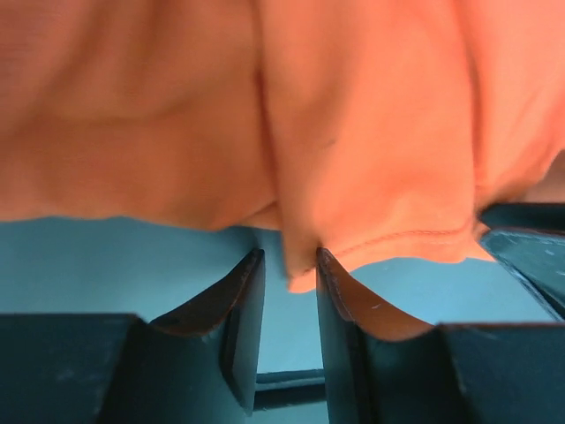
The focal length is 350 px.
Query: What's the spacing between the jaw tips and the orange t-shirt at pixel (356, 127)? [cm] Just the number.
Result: 6.4
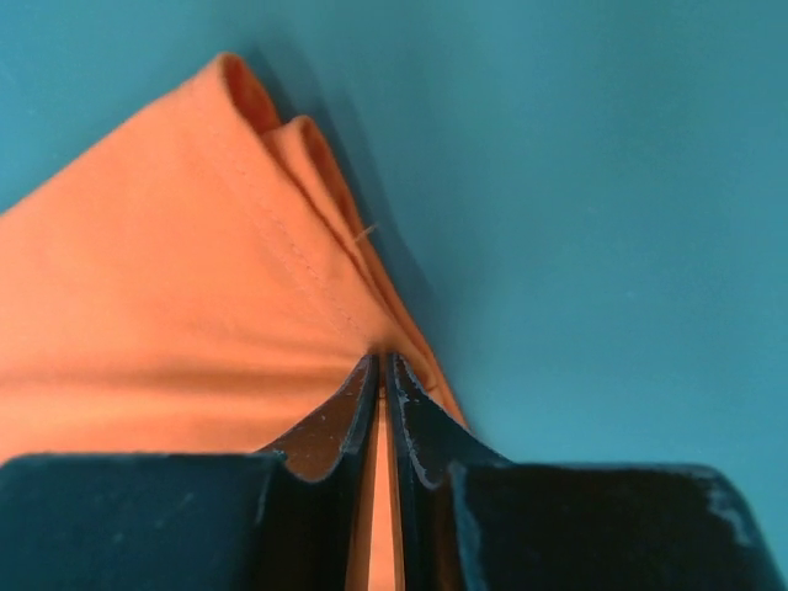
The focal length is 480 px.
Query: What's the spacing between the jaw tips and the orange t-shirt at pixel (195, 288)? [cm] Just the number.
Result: 6.4
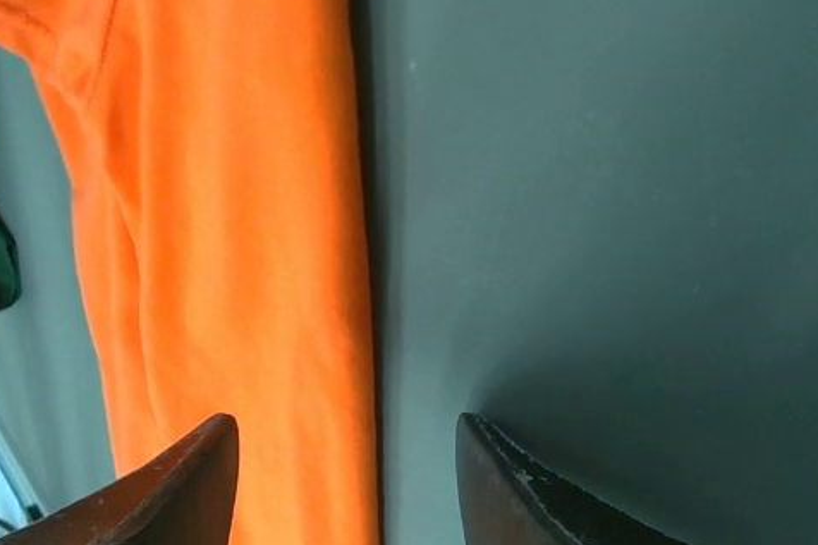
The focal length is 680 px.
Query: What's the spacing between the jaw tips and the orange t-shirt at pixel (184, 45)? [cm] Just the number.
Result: 10.6
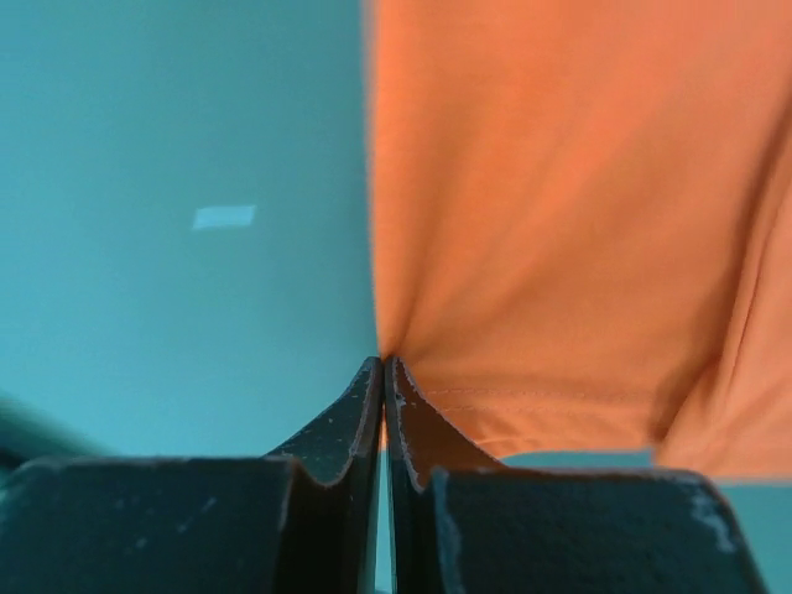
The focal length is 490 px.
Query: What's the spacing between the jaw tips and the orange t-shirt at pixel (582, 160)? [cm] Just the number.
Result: 8.1
